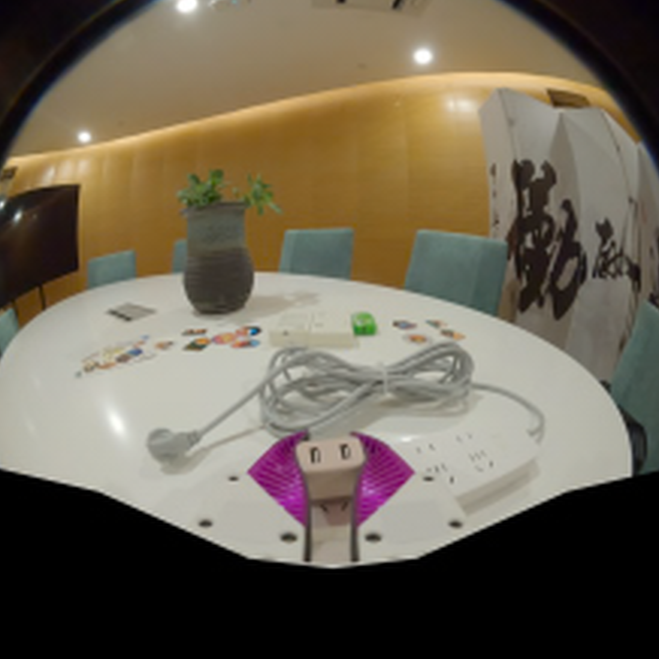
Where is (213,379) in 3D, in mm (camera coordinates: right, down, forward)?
(-171, 73, 358)

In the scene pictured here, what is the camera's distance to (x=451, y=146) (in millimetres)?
1757

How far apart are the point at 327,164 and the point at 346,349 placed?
103.92 inches

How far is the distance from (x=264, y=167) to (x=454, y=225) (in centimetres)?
221.0

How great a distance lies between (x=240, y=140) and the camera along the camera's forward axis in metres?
2.490

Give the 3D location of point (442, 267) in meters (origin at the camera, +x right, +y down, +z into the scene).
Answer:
(0.510, -0.279, 1.094)

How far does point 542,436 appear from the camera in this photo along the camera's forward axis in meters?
0.211

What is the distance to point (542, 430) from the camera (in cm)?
22.0

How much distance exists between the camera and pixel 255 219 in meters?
2.897

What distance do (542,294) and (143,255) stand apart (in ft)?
12.881

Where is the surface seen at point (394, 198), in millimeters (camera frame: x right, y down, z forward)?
(612, -1245, 2235)

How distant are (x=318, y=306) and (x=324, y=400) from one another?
0.419 metres

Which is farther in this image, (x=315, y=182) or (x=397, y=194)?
(x=315, y=182)

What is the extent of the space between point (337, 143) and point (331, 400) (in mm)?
2837

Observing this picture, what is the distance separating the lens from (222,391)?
33.1 cm

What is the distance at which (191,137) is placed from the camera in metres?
2.307

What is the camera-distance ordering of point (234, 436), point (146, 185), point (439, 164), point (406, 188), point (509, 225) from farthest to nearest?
point (146, 185), point (406, 188), point (439, 164), point (509, 225), point (234, 436)

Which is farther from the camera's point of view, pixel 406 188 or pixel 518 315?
pixel 406 188

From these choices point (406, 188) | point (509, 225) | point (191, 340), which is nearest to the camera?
point (191, 340)

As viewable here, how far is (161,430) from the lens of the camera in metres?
0.208

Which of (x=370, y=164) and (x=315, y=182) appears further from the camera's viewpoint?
(x=315, y=182)

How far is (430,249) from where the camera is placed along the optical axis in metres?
1.143

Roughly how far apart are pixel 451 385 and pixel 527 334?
402 millimetres
